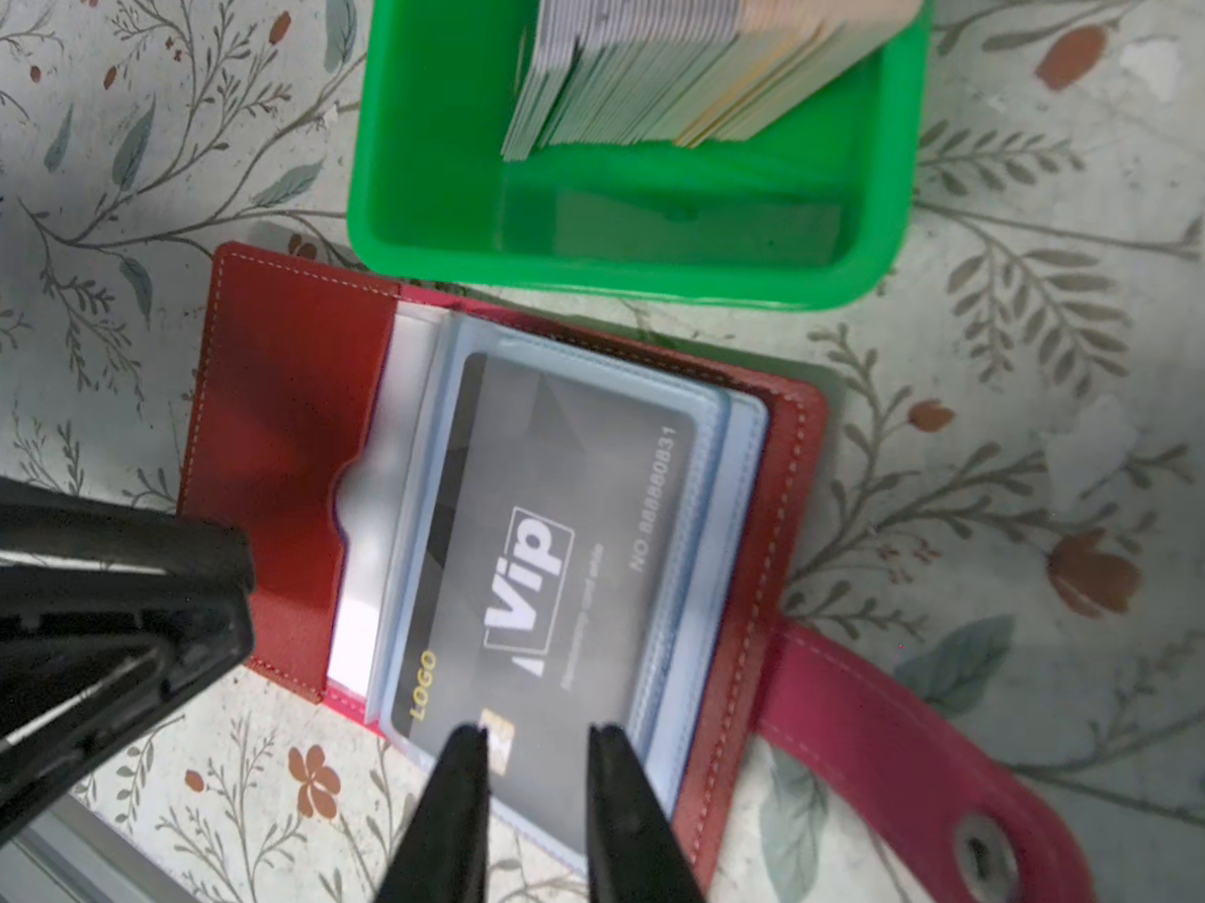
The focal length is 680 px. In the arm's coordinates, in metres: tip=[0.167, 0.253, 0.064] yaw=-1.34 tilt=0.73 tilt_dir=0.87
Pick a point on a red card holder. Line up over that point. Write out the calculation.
Red card holder: at (299, 320)
Spot straight below the gripper: (639, 671)
Offset right in the image: about -0.088 m
Offset up in the image: about 0.072 m
Image right, in the arm's axes = (cos(yaw), sin(yaw)) = (cos(-1.34), sin(-1.34)) = (0.229, -0.973)
Image up, in the arm's axes = (-sin(yaw), cos(yaw)) = (0.973, 0.229)
Move = offset right * image right + offset up * image up = -0.088 * (0.229, -0.973) + 0.072 * (0.973, 0.229) = (0.050, 0.102) m
Target = tip + move = (0.167, 0.253) + (0.050, 0.102) = (0.217, 0.355) m
Distance to move = sqrt(0.050^2 + 0.102^2) = 0.114 m
Already lined up (within 0.02 m)? 0.114 >= 0.02, so no
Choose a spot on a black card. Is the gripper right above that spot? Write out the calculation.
Black card: at (563, 479)
Spot straight below the gripper: (639, 671)
Offset right in the image: about -0.016 m
Offset up in the image: about 0.034 m
Image right, in the arm's axes = (cos(yaw), sin(yaw)) = (cos(-1.34), sin(-1.34)) = (0.229, -0.973)
Image up, in the arm's axes = (-sin(yaw), cos(yaw)) = (0.973, 0.229)
Move = offset right * image right + offset up * image up = -0.016 * (0.229, -0.973) + 0.034 * (0.973, 0.229) = (0.029, 0.023) m
Target = tip + move = (0.167, 0.253) + (0.029, 0.023) = (0.196, 0.276) m
Distance to move = sqrt(0.029^2 + 0.023^2) = 0.037 m
Lined up (within 0.02 m)? 0.037 >= 0.02, so no
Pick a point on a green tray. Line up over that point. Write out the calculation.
Green tray: at (771, 222)
Spot straight below the gripper: (639, 671)
Offset right in the image: about 0.026 m
Offset up in the image: about 0.082 m
Image right, in the arm's axes = (cos(yaw), sin(yaw)) = (cos(-1.34), sin(-1.34)) = (0.229, -0.973)
Image up, in the arm's axes = (-sin(yaw), cos(yaw)) = (0.973, 0.229)
Move = offset right * image right + offset up * image up = 0.026 * (0.229, -0.973) + 0.082 * (0.973, 0.229) = (0.086, -0.007) m
Target = tip + move = (0.167, 0.253) + (0.086, -0.007) = (0.253, 0.246) m
Distance to move = sqrt(0.086^2 + (-0.007)^2) = 0.086 m
Already lined up (within 0.02 m)? 0.086 >= 0.02, so no
